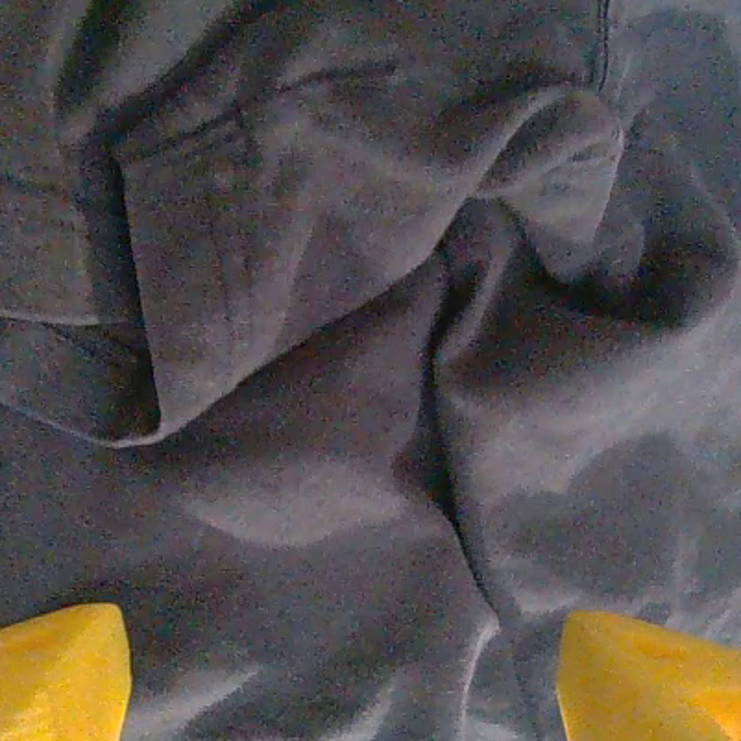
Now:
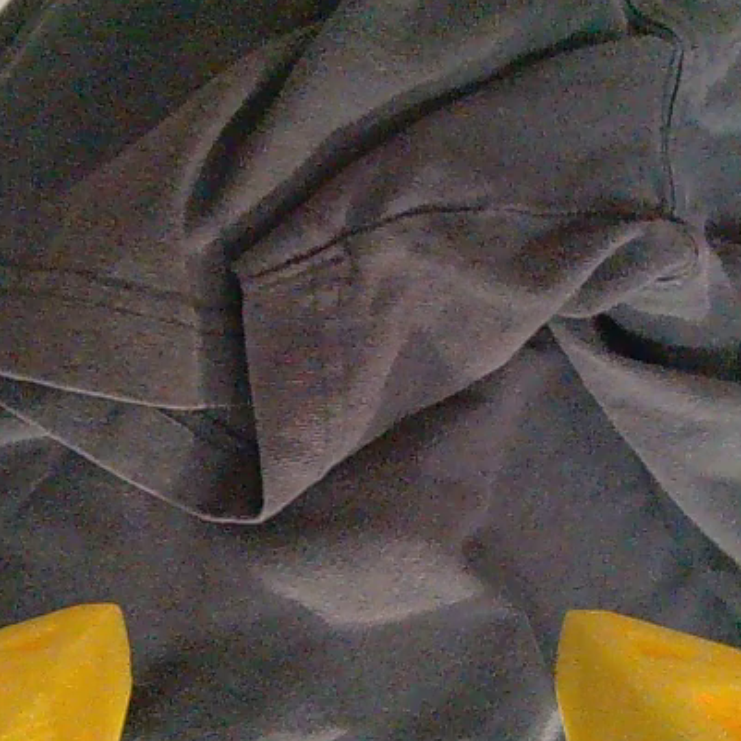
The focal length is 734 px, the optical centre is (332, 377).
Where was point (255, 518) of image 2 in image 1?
[154, 436]
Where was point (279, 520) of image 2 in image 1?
[182, 438]
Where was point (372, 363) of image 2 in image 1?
[278, 261]
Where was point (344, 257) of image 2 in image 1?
[239, 133]
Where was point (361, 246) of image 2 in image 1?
[257, 120]
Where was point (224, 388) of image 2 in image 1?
[116, 298]
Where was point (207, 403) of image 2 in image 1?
[98, 316]
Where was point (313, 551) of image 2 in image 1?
[222, 472]
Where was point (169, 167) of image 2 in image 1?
[30, 32]
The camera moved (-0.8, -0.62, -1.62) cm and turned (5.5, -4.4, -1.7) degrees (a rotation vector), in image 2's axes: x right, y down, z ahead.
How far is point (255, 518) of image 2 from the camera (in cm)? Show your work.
Same point in image 1: (154, 436)
Lens distortion: small
Corrected for the turn = (154, 436) rotated by (-5.5, 4.4, 1.7) degrees = (208, 502)
Disparity in x = 208 - 255 = -47 px
Pixels from centre = 208 - 332 = -124 px
Depth = (focal length × move right - pixels from centre × move ahead) / disparity = (734 × (-0.8) - (-124) × (-1.62)) / (-47) = (-587.2 - 200.88) / (-47) = -788.08 / (-47) = 16.8 cm
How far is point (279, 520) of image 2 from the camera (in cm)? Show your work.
Same point in image 1: (182, 438)
Lens distortion: small
Corrected for the turn = (182, 438) rotated by (-5.5, 4.4, 1.7) degrees = (236, 505)
Disparity in x = 236 - 279 = -43 px
Pixels from centre = 236 - 332 = -96 px
Depth = (focal length × move right - pixels from centre × move ahead) / disparity = (734 × (-0.8) - (-96) × (-1.62)) / (-43) = (-587.2 - 155.52) / (-43) = -742.72 / (-43) = 17.3 cm
